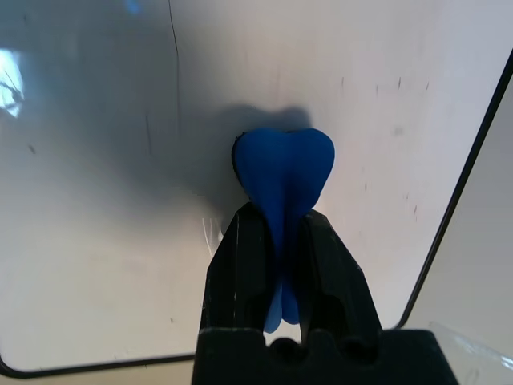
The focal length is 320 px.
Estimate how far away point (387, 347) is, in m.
0.062
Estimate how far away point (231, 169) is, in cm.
13.1
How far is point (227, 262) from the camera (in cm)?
9.0
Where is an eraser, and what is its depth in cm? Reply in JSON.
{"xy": [284, 165], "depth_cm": 10.8}
